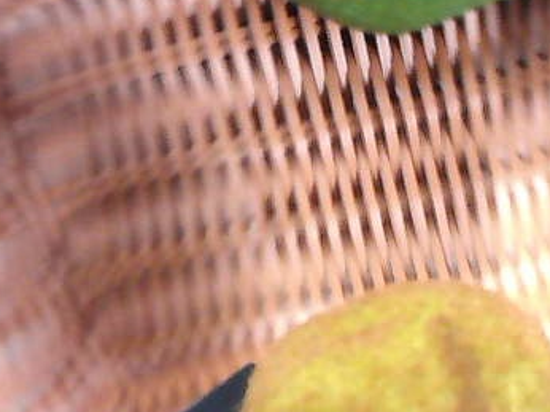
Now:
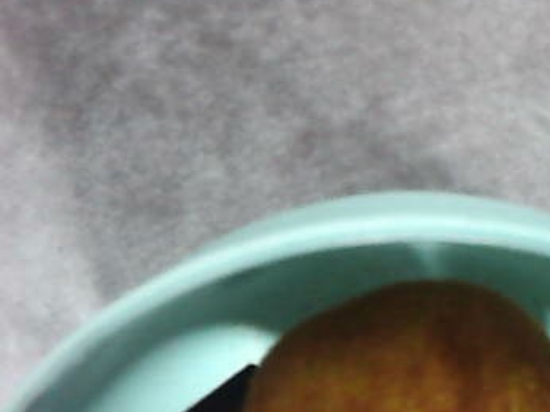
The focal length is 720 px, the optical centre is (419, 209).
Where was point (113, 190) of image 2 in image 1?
out of view
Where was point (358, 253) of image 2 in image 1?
out of view
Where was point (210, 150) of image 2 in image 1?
out of view
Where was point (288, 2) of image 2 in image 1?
out of view
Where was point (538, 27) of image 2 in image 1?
out of view
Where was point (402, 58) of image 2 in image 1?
out of view
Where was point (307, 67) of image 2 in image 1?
out of view
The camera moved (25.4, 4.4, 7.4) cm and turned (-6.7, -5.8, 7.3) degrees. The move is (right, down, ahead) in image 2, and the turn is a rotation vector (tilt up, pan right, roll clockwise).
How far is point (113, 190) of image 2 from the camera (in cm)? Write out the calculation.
Same point in image 1: out of view, so can't triangulate
Depth by eye ≈ 14.0 cm
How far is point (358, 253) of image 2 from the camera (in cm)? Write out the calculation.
Same point in image 1: out of view, so can't triangulate
Depth by eye ≈ 13.4 cm
